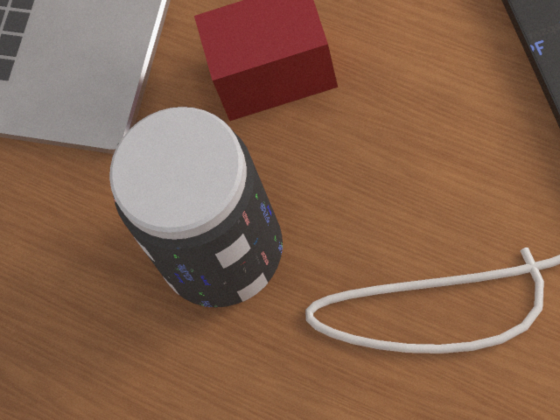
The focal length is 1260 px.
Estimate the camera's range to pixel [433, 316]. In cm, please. roughly 77.6 cm
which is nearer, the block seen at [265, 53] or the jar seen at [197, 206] the jar
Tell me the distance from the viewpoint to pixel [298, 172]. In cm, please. roughly 82.6 cm
